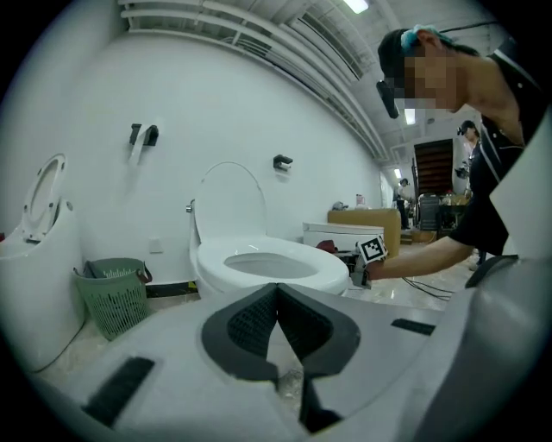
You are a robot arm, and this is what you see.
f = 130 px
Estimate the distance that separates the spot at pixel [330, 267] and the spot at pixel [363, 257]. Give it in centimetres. About 16.6 centimetres, straight-line.
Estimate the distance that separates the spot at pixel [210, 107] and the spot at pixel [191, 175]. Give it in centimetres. About 61.9 centimetres, straight-line.
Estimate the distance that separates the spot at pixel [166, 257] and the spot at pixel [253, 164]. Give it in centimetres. About 95.1 centimetres, straight-line.
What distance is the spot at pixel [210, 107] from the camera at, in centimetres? Estimated at 80.2 centimetres.
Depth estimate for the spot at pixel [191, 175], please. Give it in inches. 30.6 inches.
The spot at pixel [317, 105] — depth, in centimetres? The depth is 166.0 centimetres.
